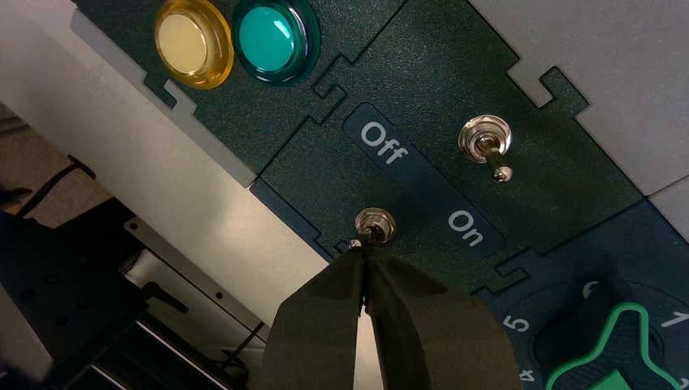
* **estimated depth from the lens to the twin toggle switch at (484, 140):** 11.5 cm.
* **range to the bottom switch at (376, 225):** 13.8 cm.
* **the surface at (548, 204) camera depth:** 12.0 cm.
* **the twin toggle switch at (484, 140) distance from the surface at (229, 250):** 23.7 cm.
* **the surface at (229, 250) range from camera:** 29.2 cm.
